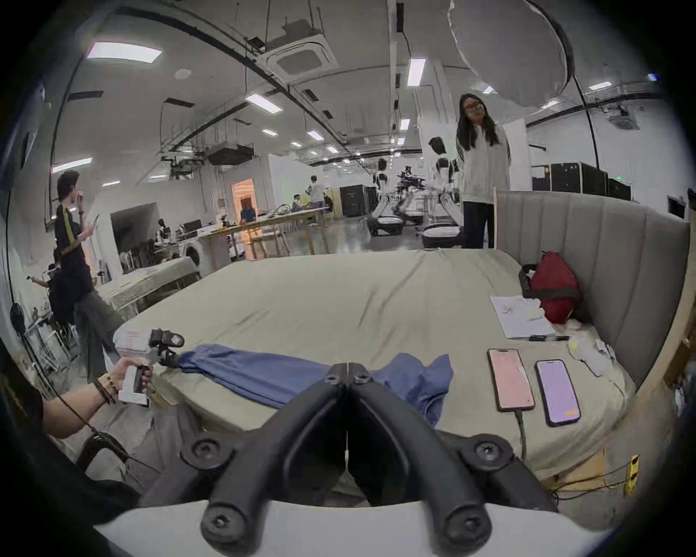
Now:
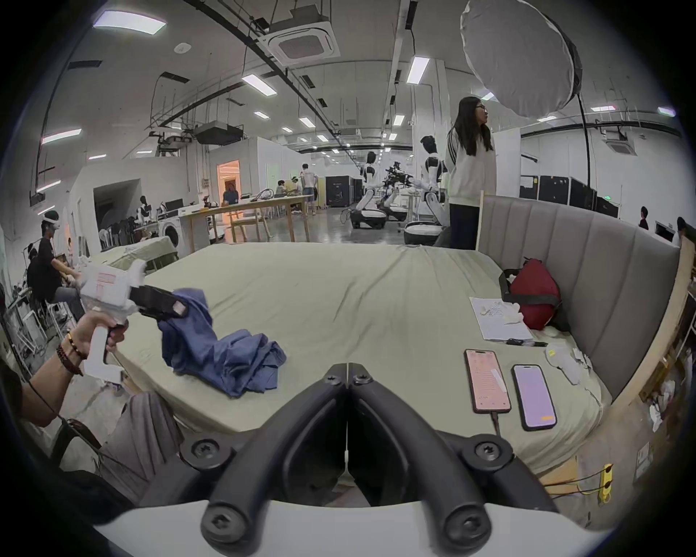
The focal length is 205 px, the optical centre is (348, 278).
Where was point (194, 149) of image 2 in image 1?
[207, 170]
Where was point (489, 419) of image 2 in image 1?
[513, 417]
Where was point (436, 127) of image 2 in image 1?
[442, 127]
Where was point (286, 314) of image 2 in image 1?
[311, 325]
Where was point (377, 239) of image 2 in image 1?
[396, 245]
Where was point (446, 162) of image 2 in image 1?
[457, 161]
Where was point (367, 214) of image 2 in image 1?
[383, 221]
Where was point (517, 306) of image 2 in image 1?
[537, 301]
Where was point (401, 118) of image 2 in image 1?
[407, 121]
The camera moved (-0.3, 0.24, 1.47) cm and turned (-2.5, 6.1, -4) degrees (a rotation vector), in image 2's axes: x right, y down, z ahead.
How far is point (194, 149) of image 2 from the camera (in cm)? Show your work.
Match in image 1: (207, 170)
Lens distortion: too large to triangulate
Estimated depth: about 510.8 cm
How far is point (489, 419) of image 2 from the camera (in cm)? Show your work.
Match in image 1: (513, 417)
Lens distortion: too large to triangulate
Estimated depth: about 23.6 cm
